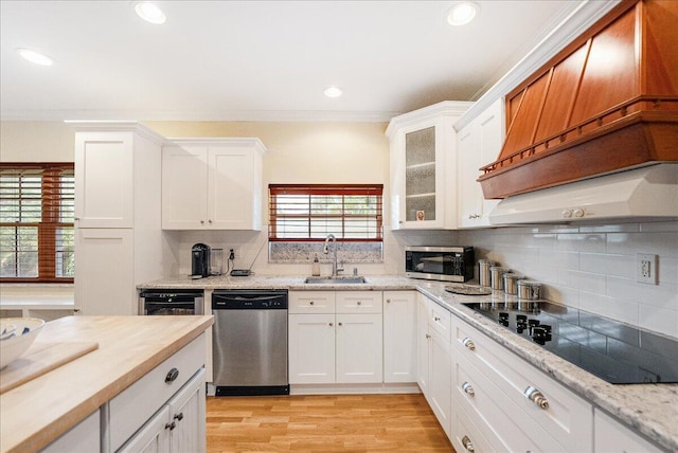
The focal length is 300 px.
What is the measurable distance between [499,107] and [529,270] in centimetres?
112

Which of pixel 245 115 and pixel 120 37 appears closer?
pixel 120 37

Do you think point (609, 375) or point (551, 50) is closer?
point (609, 375)

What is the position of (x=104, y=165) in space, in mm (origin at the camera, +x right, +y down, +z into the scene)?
(-2014, -523, 2539)

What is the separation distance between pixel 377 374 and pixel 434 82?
8.42 ft

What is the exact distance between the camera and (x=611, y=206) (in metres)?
1.01

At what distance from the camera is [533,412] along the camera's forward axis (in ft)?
3.47

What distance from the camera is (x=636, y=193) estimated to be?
96 centimetres

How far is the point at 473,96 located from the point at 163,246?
333 cm

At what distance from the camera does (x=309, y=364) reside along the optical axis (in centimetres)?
253

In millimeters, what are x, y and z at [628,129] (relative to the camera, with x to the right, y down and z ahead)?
(889, -297, 908)

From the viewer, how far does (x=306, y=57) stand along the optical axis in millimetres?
2219

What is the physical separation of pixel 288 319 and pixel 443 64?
2.41 meters

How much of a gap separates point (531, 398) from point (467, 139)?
1871 mm

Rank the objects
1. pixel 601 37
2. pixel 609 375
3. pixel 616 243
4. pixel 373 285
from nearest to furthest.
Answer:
pixel 609 375, pixel 601 37, pixel 616 243, pixel 373 285

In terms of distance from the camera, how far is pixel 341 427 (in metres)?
2.14

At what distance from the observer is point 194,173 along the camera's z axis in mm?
2910

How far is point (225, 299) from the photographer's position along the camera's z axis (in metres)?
2.52

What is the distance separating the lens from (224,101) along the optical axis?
2.93 m

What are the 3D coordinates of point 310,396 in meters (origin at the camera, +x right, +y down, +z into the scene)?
(-0.24, 1.46, 2.54)

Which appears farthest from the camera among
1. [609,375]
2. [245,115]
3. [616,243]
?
[245,115]

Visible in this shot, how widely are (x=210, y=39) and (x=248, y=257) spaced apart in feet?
6.58
